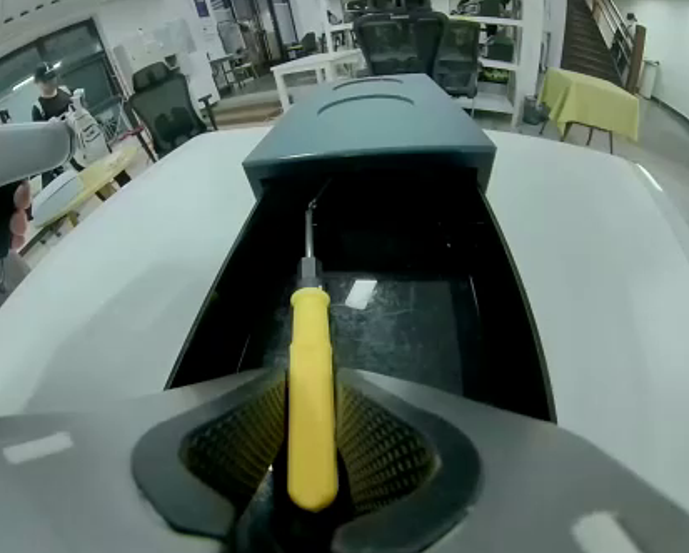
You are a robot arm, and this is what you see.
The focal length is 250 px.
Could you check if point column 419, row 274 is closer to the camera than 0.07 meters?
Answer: No.
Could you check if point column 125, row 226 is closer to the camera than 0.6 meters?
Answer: Yes.
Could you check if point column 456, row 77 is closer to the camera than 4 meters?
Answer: Yes.
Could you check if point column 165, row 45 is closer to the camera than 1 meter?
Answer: No.
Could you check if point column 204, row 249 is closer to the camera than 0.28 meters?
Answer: Yes.
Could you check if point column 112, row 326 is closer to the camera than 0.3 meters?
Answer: Yes.
